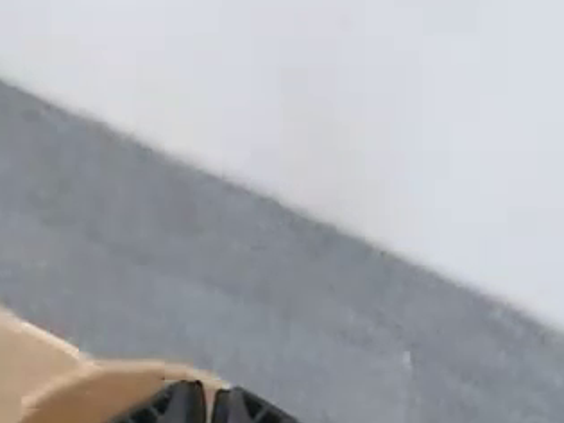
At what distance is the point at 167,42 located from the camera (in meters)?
0.460

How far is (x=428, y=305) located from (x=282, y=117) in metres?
0.152

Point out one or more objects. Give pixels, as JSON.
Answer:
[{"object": "tan paper cup", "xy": [74, 413]}]

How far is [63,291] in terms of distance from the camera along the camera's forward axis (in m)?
0.389

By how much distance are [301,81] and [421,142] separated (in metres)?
0.085

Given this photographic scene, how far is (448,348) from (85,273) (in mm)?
228

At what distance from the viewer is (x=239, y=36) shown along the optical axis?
1.495ft

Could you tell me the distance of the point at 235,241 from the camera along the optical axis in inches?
18.46

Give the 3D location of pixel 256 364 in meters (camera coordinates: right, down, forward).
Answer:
(-0.013, 0.080, 0.416)

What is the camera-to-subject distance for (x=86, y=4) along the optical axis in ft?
1.465

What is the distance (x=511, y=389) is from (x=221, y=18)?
0.282 metres

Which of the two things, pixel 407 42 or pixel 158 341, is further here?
pixel 407 42

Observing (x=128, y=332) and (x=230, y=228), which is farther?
(x=230, y=228)

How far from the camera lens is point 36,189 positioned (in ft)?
1.386

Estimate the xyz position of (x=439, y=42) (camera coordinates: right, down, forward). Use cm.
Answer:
(8.7, -9.3, 45.4)

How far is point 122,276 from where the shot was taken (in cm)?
41.2

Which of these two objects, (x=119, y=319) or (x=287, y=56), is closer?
(x=119, y=319)

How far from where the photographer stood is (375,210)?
53.2 centimetres
